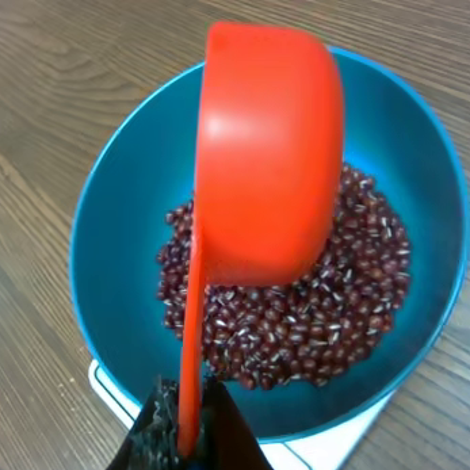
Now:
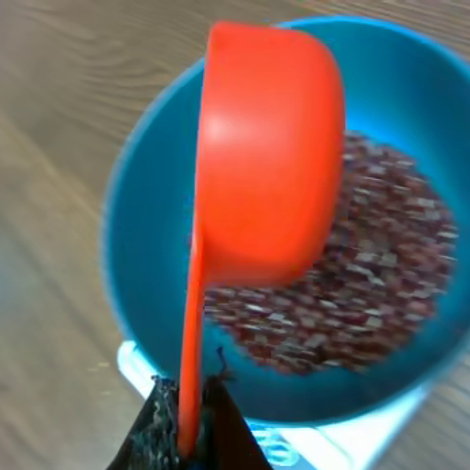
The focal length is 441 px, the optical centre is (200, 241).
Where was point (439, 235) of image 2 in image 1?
[398, 252]
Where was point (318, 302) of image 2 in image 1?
[283, 318]
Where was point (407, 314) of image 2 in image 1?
[365, 329]
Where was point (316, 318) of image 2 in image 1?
[280, 334]
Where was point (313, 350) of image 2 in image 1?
[277, 364]
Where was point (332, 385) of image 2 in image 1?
[295, 398]
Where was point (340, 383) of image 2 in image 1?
[302, 397]
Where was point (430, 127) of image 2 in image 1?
[387, 149]
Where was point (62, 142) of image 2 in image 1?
[32, 154]
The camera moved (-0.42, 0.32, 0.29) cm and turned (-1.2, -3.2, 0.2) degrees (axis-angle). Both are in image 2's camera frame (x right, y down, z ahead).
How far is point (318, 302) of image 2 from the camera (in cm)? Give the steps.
Match in image 1: (283, 318)
Lens distortion: small
With the camera's turn undone = (283, 318) rotated by (1.2, 3.2, -0.2) degrees = (309, 309)
Shift in x = 309 - 318 = -9 px, too small to triangulate
Estimated depth ≈ 19.9 cm
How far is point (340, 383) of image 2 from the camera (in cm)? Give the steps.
Match in image 1: (302, 397)
Lens distortion: small
With the camera's turn undone = (302, 397) rotated by (1.2, 3.2, -0.2) degrees = (328, 388)
Shift in x = 328 - 340 = -12 px
Pixels from centre = 328 - 200 = 128 px
Depth = (focal length · move right - pixels from centre · move ahead) / shift = (441 · (-0.42) - 128 · 0.29) / (-12) = (-185.22 - 37.12) / (-12) = -222.34 / (-12) = 18.5 cm
